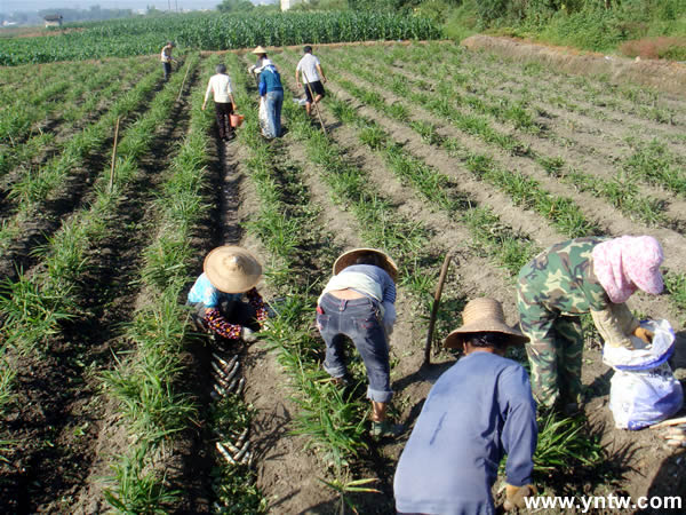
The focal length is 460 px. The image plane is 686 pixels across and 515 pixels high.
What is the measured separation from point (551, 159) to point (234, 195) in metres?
4.68

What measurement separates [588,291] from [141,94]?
13.9m

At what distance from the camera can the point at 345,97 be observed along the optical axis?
11953 millimetres

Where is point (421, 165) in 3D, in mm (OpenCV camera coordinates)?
(1170, -1375, 6883)

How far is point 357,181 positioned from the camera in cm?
647

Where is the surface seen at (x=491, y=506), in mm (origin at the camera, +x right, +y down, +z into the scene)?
(620, 1042, 1931)

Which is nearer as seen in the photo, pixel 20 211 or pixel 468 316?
pixel 468 316

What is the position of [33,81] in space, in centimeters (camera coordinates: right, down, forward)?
(-1217, -691, 1814)

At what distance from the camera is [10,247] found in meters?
5.48

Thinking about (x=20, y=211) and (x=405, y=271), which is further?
(x=20, y=211)

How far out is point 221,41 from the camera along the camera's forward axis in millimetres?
26844

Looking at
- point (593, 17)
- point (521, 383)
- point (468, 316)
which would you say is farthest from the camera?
point (593, 17)

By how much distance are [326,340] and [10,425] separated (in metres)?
2.34

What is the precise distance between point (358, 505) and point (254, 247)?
332 cm

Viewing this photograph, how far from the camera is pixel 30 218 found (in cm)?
616

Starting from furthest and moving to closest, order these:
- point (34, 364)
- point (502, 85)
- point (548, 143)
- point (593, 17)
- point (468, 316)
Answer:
point (593, 17)
point (502, 85)
point (548, 143)
point (34, 364)
point (468, 316)

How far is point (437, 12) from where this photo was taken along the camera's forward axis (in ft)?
98.2

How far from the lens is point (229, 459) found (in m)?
3.16

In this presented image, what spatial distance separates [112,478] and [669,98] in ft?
41.3

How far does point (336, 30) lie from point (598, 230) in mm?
25650

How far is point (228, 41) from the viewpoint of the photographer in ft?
87.9

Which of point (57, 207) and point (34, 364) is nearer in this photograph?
point (34, 364)

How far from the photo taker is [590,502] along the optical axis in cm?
271
